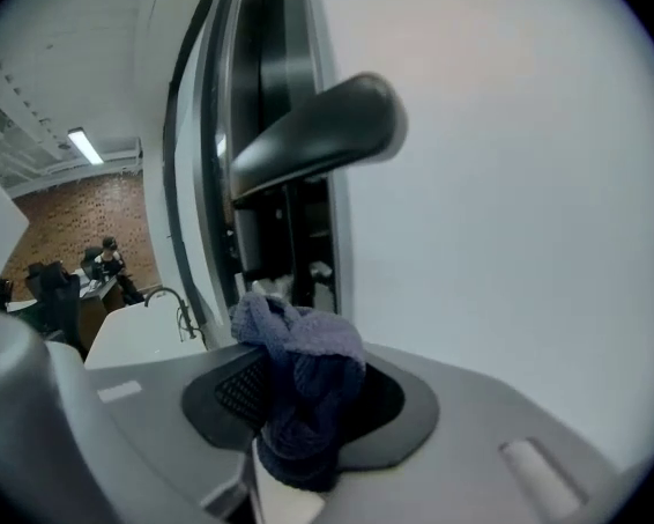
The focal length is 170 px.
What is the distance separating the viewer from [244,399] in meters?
0.067

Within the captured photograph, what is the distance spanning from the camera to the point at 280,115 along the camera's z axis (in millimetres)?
120

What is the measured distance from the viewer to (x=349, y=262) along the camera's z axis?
0.135 meters

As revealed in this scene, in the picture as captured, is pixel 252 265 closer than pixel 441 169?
No

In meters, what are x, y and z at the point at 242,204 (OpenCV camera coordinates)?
(-0.076, -0.052, 0.141)

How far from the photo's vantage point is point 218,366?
62mm

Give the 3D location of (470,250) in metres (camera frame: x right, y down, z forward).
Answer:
(0.079, -0.005, 0.082)

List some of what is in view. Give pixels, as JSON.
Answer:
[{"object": "handle", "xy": [316, 135]}]

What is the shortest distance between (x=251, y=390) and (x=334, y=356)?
1.79 inches

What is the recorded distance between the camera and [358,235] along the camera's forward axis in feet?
0.410

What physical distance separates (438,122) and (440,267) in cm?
8.3

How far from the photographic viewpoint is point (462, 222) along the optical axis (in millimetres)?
81

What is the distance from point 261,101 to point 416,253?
7.45 inches

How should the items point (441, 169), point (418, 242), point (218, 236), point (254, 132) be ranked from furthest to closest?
point (218, 236), point (254, 132), point (418, 242), point (441, 169)

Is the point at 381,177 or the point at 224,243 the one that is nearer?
the point at 381,177

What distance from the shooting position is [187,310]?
797 mm

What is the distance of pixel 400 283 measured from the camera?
11.4cm

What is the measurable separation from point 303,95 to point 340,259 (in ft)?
0.445
